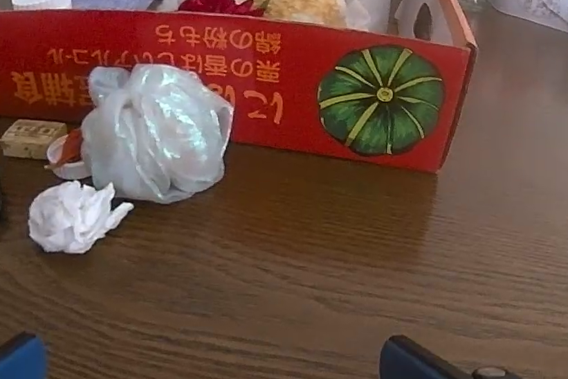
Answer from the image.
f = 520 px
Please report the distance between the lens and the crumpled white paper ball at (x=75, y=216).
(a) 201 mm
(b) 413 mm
a
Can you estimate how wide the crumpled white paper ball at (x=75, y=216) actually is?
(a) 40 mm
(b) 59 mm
a
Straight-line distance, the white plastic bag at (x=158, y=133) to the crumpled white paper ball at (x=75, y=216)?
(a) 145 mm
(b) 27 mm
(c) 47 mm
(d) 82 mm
c
